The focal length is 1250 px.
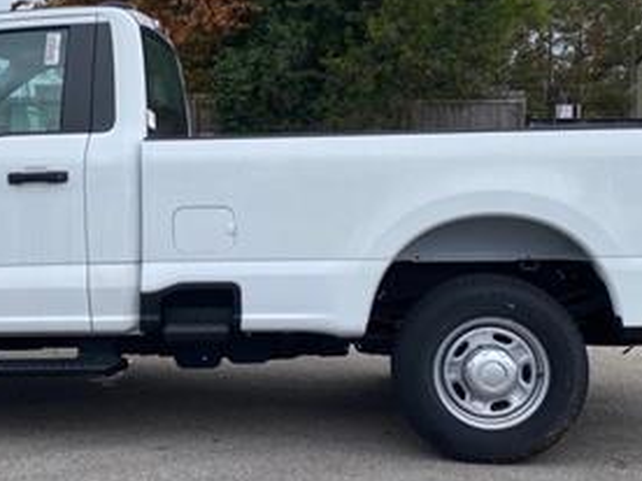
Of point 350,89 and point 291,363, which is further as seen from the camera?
point 350,89

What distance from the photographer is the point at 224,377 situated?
25.7 ft

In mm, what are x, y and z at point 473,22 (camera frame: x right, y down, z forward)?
(2609, -3777, 21905)

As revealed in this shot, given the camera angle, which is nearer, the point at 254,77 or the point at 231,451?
the point at 231,451

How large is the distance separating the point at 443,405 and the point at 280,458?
811 mm

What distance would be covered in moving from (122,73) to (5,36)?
2.01 feet

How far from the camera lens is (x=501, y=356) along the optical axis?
5.78 m

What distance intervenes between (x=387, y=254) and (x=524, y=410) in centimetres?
94

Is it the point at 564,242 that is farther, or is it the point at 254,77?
the point at 254,77

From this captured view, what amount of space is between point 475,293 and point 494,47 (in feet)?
56.8

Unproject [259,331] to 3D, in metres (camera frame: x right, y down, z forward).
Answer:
(-0.29, 0.43, 5.87)

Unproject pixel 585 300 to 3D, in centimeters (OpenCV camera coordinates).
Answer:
(127, 29, 620)

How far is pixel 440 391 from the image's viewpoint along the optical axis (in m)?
5.79

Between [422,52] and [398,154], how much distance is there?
1579 cm

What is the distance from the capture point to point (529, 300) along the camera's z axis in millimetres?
5766

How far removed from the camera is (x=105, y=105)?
19.3 ft

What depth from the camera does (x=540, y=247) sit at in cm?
595

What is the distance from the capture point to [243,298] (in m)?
5.80

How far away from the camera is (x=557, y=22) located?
59.7 m

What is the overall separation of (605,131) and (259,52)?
657 inches

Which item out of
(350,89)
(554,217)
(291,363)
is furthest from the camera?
(350,89)

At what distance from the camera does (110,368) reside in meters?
5.93

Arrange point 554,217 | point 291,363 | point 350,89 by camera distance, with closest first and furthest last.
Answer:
point 554,217, point 291,363, point 350,89
